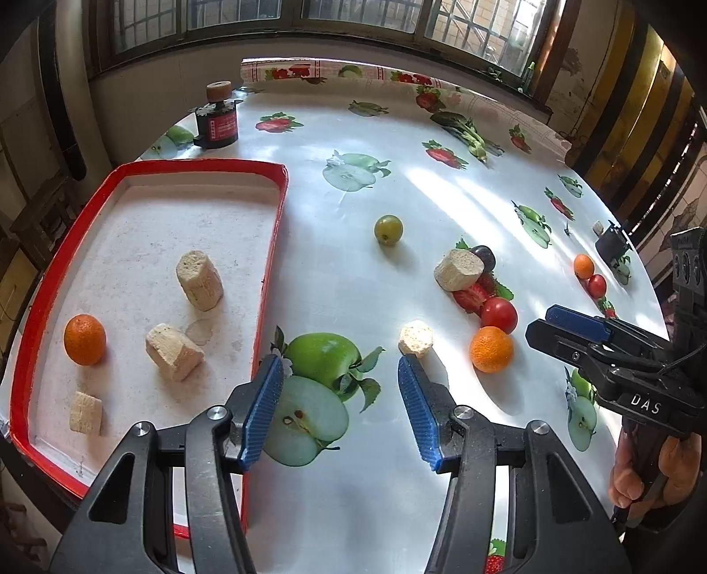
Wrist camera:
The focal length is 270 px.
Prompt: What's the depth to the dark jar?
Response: 276 mm

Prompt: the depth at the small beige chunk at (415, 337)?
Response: 174 mm

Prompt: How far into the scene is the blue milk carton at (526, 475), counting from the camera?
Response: This image doesn't seem to have a blue milk carton in it.

